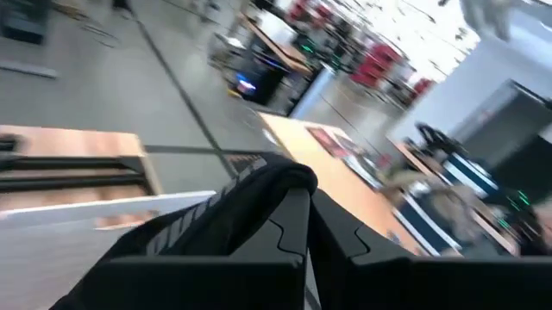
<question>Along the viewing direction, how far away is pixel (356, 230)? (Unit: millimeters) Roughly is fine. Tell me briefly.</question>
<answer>The estimated depth of pixel (356, 230) from the camera is 68 mm.</answer>
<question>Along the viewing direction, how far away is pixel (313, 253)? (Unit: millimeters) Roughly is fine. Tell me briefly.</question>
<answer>The estimated depth of pixel (313, 253) from the camera is 87 mm.</answer>
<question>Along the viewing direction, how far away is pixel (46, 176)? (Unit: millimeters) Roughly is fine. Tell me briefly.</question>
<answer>The estimated depth of pixel (46, 176) from the camera is 542 mm.</answer>
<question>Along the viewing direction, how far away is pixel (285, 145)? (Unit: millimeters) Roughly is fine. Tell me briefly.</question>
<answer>The estimated depth of pixel (285, 145) from the camera is 1060 mm.</answer>
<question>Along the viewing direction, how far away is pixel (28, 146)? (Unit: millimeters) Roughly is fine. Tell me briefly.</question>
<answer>The estimated depth of pixel (28, 146) from the camera is 570 mm.</answer>
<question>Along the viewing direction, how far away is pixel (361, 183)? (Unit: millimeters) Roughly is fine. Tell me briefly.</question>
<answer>The estimated depth of pixel (361, 183) from the camera is 1168 mm.</answer>
